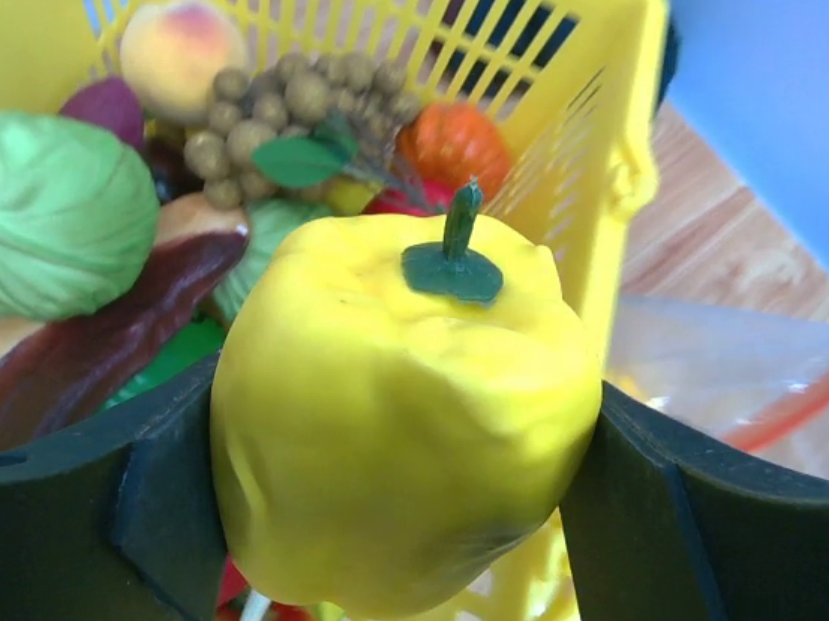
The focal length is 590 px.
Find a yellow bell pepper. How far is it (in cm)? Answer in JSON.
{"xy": [405, 408], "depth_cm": 8.6}
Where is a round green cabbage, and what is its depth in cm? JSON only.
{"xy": [36, 213], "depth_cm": 24.3}
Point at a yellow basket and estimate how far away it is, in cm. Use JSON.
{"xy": [26, 5], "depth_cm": 28.5}
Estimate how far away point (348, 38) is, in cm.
38.1
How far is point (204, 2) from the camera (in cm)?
36.4
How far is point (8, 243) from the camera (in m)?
0.24
